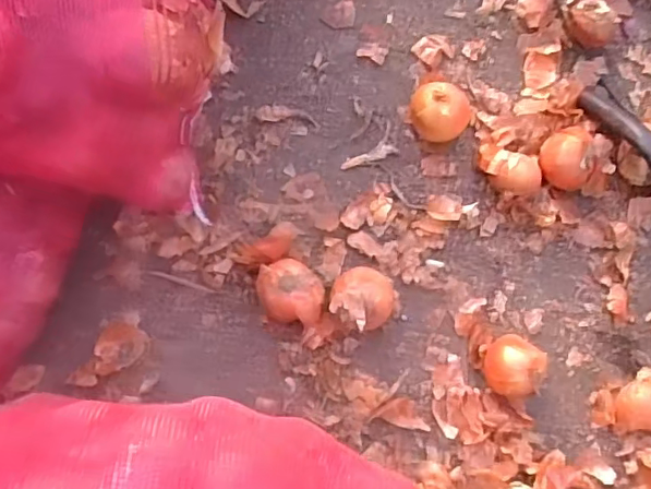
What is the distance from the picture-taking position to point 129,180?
27.28 inches

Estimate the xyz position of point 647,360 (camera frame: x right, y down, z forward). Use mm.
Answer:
(472, 170, 921)

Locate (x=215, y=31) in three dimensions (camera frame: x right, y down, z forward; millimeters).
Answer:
(-126, -245, 735)

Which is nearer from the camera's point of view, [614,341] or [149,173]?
[149,173]

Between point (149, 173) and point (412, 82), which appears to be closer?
point (149, 173)

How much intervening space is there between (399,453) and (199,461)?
0.421 m

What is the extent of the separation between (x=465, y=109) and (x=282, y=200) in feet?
0.936

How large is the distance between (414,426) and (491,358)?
0.142 metres

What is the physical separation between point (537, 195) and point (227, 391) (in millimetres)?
521

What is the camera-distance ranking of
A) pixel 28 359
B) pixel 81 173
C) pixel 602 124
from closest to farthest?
1. pixel 81 173
2. pixel 28 359
3. pixel 602 124

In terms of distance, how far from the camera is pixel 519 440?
0.888 m

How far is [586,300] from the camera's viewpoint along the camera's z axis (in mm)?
927

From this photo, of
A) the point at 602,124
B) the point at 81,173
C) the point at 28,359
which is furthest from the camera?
the point at 602,124

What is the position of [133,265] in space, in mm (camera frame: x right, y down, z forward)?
(-263, 29, 882)

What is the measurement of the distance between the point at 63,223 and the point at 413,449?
0.551 meters

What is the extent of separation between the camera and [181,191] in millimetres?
757

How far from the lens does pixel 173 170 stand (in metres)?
0.748

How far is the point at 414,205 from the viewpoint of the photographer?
908 mm

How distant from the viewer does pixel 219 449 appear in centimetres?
54.4

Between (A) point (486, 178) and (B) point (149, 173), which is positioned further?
(A) point (486, 178)

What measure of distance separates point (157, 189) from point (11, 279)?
0.639 feet

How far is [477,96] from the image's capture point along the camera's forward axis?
0.941m

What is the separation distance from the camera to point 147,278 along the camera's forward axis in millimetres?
881
